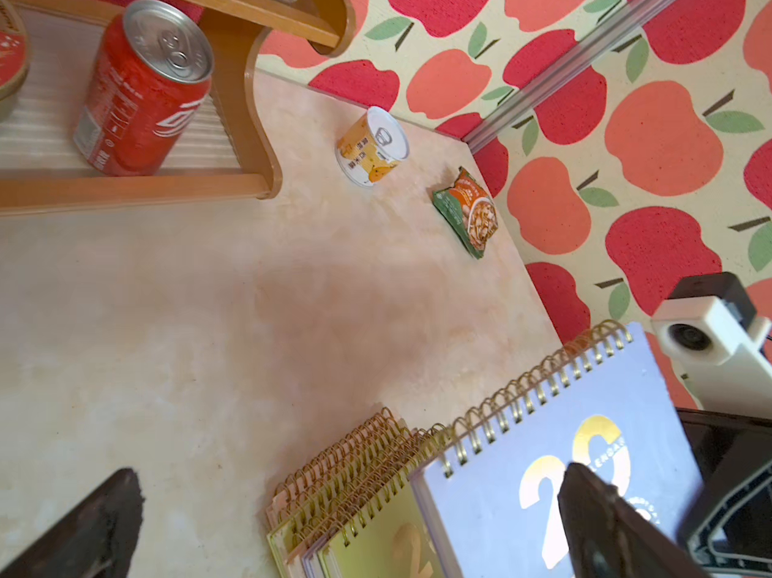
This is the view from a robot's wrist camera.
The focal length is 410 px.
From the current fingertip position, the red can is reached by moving 10.8 cm left, 6.9 cm up and 19.0 cm forward.
